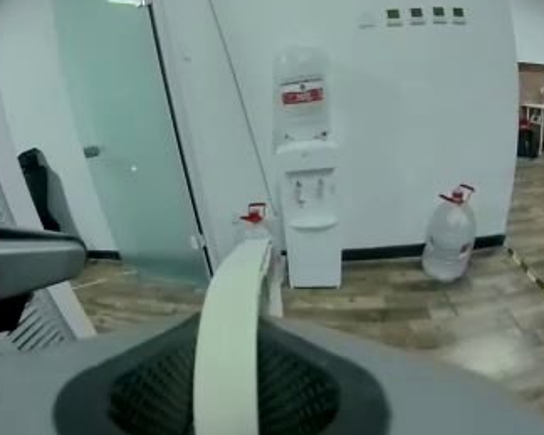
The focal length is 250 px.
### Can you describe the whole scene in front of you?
I see a white water dispenser with a large bottle on top, standing against a white wall on a wood-look floor. Large clear bottles with red tops stand on either side of it, and there is a frosted glass door on the left. A pale curved strip and grey and black parts fill the near foreground.

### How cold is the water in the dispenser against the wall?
I can't tell from a photo.

### Work out how far the handle at x=229, y=353 is from the camera's viewpoint. Use centimetres. Tell me briefly.
About 9 cm.

### Depth reading at the spot at pixel x=355, y=209, in centimetres? Tell me briefly.
153 cm.

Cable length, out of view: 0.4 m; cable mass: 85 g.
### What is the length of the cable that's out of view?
The cable is 0.4 m long.

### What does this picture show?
It shows an indoor space with a white water dispenser against a wall, large water bottles on the floor and a frosted glass door, seen past a pale curved strip up close.

